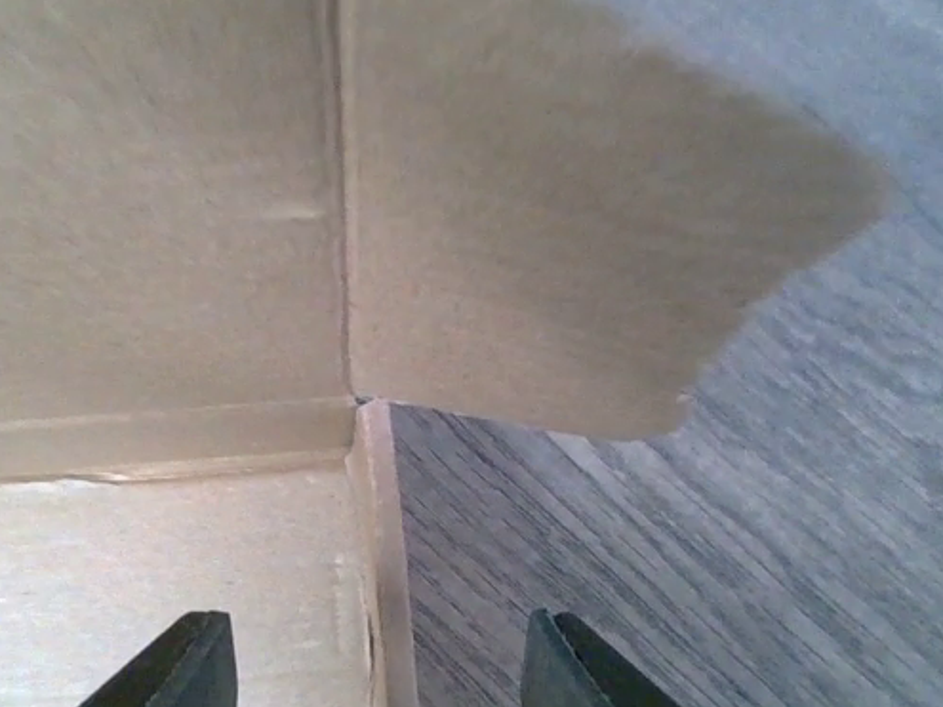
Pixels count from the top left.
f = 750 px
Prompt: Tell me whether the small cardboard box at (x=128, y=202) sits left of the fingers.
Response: yes

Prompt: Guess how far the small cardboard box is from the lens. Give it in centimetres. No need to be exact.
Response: 8 cm

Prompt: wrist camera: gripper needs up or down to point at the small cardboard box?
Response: up

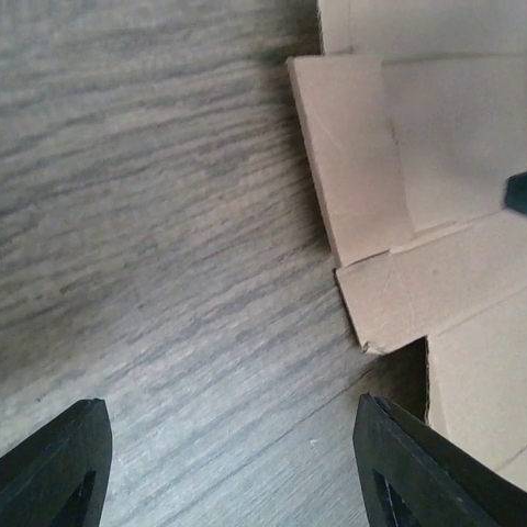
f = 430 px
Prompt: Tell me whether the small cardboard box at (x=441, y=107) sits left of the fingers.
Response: no

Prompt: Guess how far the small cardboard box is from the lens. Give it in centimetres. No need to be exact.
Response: 25 cm

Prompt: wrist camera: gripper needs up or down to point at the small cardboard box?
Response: up

